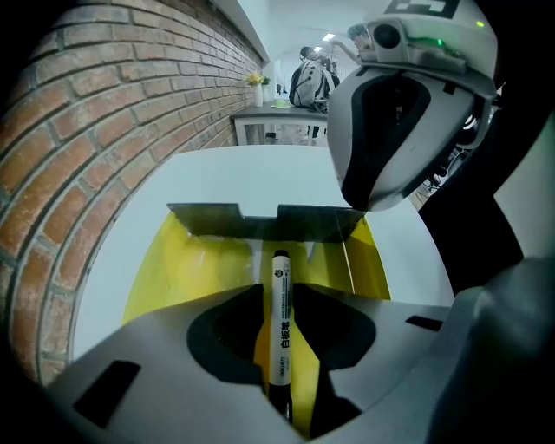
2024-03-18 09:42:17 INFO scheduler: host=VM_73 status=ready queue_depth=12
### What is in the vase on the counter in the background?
Yellow flowers are in the vase on the counter.

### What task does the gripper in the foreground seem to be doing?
Picking up or placing a marker at a yellow box

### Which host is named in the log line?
VM_73

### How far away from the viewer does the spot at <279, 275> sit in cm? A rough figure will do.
10 centimetres

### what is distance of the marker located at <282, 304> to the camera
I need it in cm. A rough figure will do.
9 centimetres

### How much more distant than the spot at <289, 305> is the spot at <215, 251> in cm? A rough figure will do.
4 centimetres

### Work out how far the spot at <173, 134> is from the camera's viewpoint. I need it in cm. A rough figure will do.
30 centimetres

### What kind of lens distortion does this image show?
Wide-angle fisheye distortion

